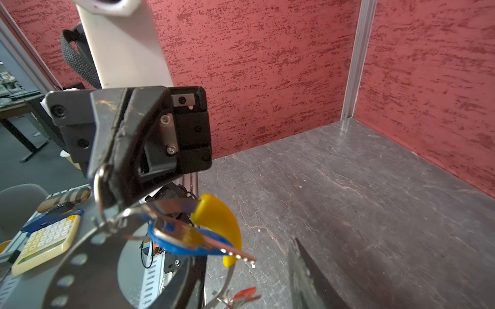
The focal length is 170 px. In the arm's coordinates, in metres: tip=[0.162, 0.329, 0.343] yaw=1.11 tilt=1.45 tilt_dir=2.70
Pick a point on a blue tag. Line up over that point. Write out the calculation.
Blue tag: pixel (187, 247)
Where the gripper would land: (242, 249)
Error right in the image ≈ -0.018 m
Error up in the image ≈ -0.012 m
Image right, in the arm's axes = (cos(yaw), sin(yaw)) = (cos(1.11), sin(1.11)) = (0.445, 0.896)
Image up, in the arm's axes = (-sin(yaw), cos(yaw)) = (-0.896, 0.445)
Move = error right × image right + error up × image up = -0.018 × (0.445, 0.896) + (-0.012) × (-0.896, 0.445) = (0.003, -0.021) m
Target = tip + move = (0.162, 0.329) + (0.003, -0.021) = (0.165, 0.308) m
Length of the move = √(0.003² + (-0.021)²) = 0.021 m
Lined up already (within 0.02 m)? 0.021 ≥ 0.02, so no
